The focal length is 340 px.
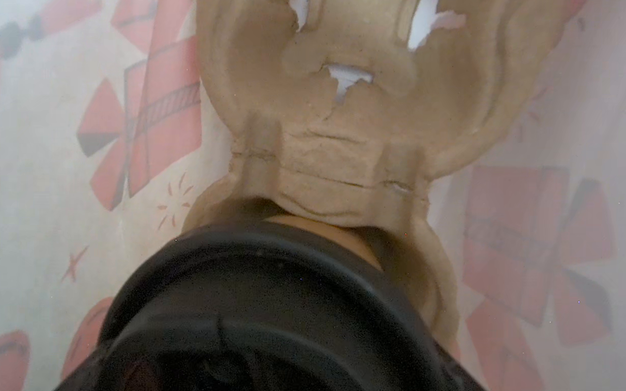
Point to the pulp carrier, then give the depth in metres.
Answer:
[344,40], 0.121 metres

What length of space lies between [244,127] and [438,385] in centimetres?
8.2

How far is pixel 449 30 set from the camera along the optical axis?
0.118m

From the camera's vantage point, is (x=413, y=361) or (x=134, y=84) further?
(x=134, y=84)

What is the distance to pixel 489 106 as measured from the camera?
0.380 ft

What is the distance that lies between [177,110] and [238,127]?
4.1 centimetres

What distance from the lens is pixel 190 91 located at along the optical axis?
133 mm

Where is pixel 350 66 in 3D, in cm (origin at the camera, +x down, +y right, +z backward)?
(-4.4, 1.3, -12.4)

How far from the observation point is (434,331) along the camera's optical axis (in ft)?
0.409

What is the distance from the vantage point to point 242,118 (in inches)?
4.39

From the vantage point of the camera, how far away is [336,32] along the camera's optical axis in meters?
0.120

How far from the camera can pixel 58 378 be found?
155 mm

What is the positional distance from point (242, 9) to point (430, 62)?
0.067 m

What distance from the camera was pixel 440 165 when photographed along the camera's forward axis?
0.390ft

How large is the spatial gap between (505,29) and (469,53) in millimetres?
11

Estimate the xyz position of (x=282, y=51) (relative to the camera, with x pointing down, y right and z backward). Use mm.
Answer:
(-49, -11, -119)

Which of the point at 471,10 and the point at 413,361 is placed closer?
the point at 413,361

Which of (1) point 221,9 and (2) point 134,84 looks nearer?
(1) point 221,9
